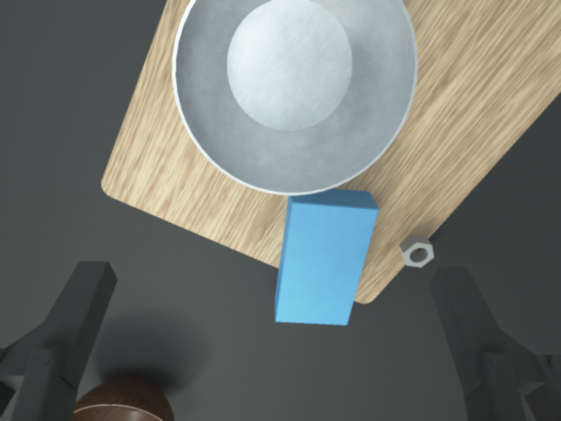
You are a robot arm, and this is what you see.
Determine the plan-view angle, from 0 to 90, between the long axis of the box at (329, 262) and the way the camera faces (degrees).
10°
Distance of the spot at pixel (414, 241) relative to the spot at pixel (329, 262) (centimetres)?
8.2 centimetres
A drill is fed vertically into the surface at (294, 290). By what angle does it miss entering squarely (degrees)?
0°
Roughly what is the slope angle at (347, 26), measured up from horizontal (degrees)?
45°
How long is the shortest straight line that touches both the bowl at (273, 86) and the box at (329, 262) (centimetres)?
2.6 centimetres
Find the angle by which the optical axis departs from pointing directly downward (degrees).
30°
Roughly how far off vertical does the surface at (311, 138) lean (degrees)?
42°
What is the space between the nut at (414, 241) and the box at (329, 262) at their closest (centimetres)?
4.0 centimetres
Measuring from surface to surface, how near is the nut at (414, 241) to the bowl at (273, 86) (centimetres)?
12.0 centimetres
